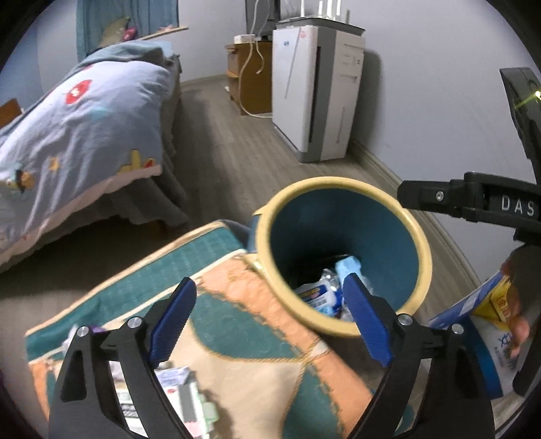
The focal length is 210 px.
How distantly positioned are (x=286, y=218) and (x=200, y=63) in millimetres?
2895

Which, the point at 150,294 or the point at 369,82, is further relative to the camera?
the point at 369,82

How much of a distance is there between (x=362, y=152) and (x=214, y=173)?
640mm

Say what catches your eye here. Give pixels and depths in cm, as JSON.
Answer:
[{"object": "paper scraps", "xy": [176, 381], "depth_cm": 15.9}]

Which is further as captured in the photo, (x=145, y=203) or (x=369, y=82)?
(x=369, y=82)

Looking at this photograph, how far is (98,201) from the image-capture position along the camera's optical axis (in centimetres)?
37.2

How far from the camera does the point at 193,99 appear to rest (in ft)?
5.244

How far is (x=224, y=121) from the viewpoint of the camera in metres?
1.160

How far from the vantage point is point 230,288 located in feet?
0.806

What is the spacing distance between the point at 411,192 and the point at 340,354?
1.375 ft

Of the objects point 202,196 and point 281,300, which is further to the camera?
point 202,196

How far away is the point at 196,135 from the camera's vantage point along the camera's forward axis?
103.5 cm

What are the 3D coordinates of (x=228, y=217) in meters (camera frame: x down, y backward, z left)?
(-0.017, -0.640, 0.131)

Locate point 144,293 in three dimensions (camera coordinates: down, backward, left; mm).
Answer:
(96, -235, 172)

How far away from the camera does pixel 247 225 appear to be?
24.49 inches

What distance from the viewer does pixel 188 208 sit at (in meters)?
0.664

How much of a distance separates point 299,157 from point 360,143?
0.296 metres

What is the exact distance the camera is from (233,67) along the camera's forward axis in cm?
108.1
